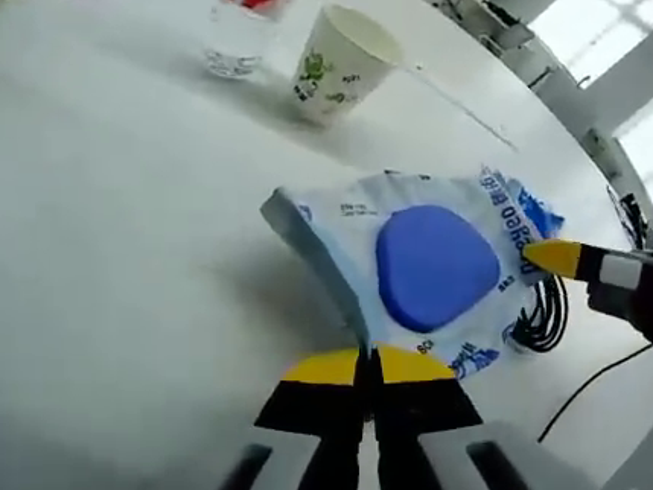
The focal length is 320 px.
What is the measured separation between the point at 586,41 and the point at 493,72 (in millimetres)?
3184

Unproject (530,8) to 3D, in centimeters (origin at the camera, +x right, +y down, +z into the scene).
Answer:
(268.6, -317.9, 280.5)

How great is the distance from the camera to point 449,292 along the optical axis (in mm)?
159

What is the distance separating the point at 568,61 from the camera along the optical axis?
230.4 cm

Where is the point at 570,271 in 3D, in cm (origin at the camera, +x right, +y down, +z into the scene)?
(17.0, 2.4, 17.9)

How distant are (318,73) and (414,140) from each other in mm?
142

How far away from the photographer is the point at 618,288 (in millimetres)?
152

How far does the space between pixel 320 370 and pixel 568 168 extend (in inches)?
34.11

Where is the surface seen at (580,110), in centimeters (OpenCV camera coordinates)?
(138.4, -71.4, 124.1)

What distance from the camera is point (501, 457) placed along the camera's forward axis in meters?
0.049

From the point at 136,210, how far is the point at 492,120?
20.82 inches

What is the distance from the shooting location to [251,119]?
217mm

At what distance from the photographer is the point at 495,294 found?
19.5 cm

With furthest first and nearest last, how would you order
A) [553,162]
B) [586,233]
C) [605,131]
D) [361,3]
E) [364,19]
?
[605,131] > [553,162] > [586,233] > [361,3] > [364,19]

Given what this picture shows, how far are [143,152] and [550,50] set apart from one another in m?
4.076

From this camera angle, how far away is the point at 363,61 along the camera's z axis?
18.3 centimetres

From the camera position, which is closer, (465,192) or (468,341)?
(468,341)

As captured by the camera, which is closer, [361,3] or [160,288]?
[160,288]

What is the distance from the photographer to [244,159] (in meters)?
0.200

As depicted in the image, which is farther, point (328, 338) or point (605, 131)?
point (605, 131)

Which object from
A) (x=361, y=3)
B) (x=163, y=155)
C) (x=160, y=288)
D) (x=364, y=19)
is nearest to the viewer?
(x=160, y=288)

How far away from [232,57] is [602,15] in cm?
413.6

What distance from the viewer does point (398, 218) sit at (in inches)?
6.76
